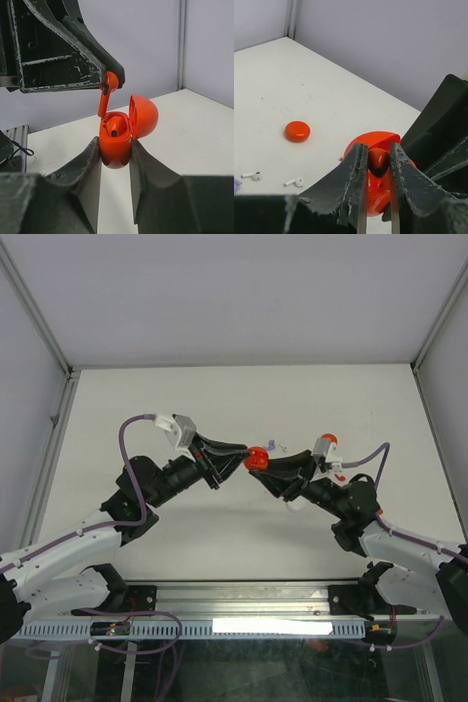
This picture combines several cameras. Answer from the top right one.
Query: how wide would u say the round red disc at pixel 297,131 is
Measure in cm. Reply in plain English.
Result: A gripper closing on the round red disc at pixel 297,131 needs an opening of about 5.0 cm.
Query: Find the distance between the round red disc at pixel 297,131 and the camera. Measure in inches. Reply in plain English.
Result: The distance from the camera to the round red disc at pixel 297,131 is 21.4 in.
